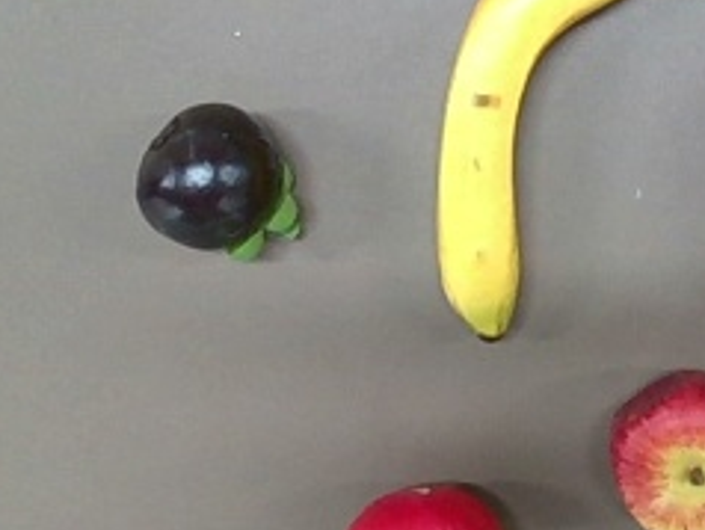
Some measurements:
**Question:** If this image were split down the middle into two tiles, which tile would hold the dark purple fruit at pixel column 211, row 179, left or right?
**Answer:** Left

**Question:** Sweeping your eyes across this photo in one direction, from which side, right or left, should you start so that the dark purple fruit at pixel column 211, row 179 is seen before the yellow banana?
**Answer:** Left

